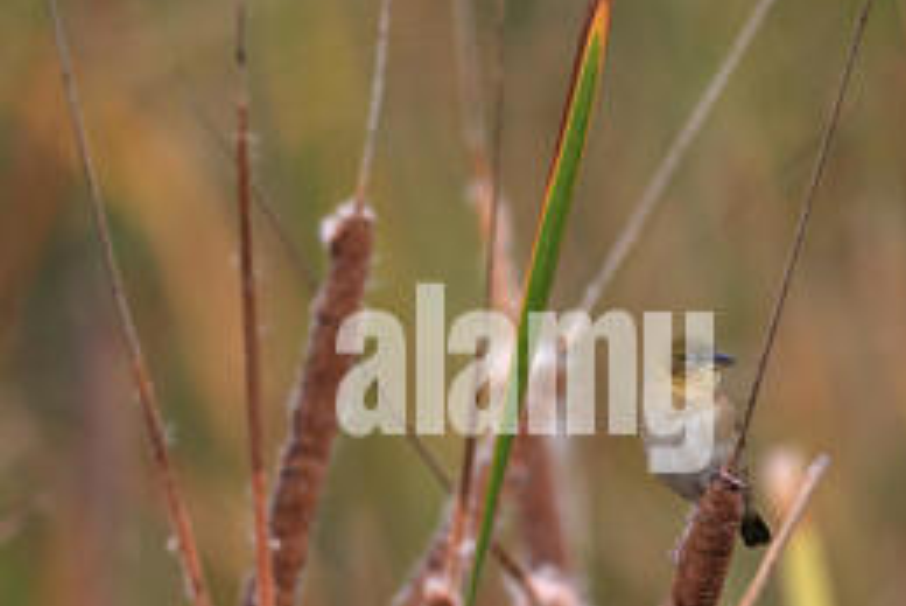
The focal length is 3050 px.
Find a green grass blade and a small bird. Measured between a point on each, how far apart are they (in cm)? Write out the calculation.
Green grass blade: at (550, 250), depth ≈ 144.9 cm
Small bird: at (694, 429), depth ≈ 148.9 cm
Gap in the image plane ≈ 11.0 cm
Depth gap = 148.9 - 144.9 = 4.0 cm
Distance = √(gap in the image plane² + depth gap²) = √(11.0² + 4.0²) = 11.7 cm
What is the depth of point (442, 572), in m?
1.62
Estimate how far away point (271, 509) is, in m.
1.63
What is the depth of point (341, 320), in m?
1.59
